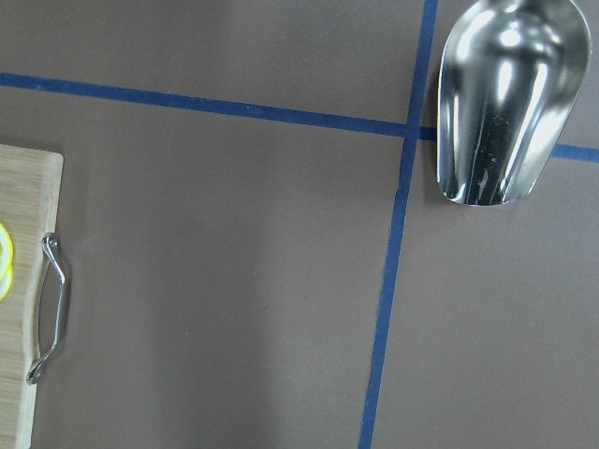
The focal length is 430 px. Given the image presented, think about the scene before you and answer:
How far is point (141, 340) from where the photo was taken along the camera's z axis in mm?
344

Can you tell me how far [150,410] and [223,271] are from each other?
5.02 inches

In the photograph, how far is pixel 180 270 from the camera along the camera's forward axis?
0.341m

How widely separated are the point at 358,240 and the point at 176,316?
15.6cm

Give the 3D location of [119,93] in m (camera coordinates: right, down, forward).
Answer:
(-0.139, -0.100, 0.332)

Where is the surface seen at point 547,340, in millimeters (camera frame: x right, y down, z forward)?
(194, 93, 339)

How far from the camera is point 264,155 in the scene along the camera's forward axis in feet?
1.096

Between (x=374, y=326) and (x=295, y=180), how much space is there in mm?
131

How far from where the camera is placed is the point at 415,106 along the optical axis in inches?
12.98

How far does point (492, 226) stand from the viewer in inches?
13.19

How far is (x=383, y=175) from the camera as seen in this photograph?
333mm

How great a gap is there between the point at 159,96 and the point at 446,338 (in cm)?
29.2

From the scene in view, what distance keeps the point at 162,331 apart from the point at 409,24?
304 millimetres

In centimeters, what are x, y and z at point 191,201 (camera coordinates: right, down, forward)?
(-8.5, -1.7, 33.7)

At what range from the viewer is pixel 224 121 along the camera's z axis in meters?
0.333

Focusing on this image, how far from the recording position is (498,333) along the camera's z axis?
340 millimetres

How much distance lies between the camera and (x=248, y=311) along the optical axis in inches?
13.46

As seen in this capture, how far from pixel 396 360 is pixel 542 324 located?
0.118 metres
